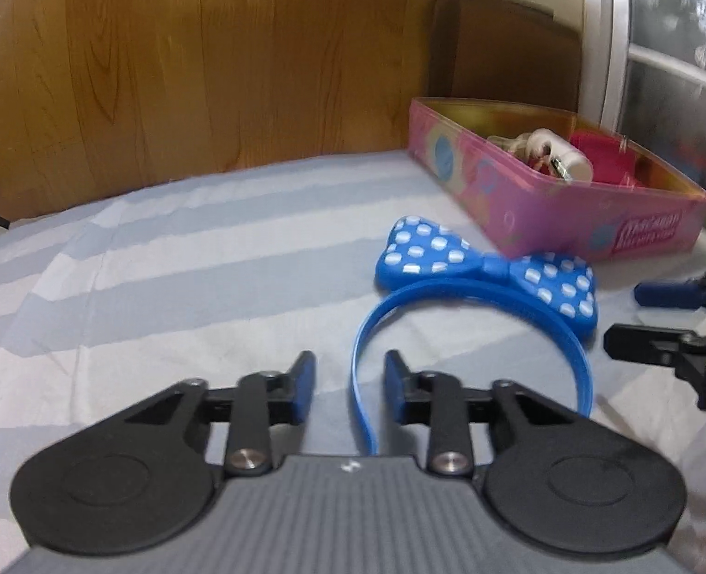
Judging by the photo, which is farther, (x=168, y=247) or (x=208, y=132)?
(x=208, y=132)

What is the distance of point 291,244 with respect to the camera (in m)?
0.253

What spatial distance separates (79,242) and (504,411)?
0.363m

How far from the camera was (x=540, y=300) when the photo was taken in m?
0.181

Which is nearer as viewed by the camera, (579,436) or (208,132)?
(579,436)

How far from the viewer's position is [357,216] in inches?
11.24

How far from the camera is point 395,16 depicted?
0.351 metres

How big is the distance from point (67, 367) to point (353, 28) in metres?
0.460

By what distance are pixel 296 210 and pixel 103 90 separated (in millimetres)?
300

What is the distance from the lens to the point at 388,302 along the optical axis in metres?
0.191

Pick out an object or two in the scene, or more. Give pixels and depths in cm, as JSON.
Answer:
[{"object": "striped sheet", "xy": [172, 268], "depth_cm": 23.1}, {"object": "blue headband", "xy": [486, 277], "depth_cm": 19.8}]

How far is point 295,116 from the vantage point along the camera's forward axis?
40.8 cm

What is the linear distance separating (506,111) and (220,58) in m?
0.402

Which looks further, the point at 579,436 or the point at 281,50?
the point at 281,50

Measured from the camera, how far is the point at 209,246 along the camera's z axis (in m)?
0.252

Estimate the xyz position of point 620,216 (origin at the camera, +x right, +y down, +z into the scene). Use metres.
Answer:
(0.204, -0.052, 0.201)

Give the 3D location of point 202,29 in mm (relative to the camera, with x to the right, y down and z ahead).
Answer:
(-172, -293, 286)

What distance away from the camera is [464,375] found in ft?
0.527
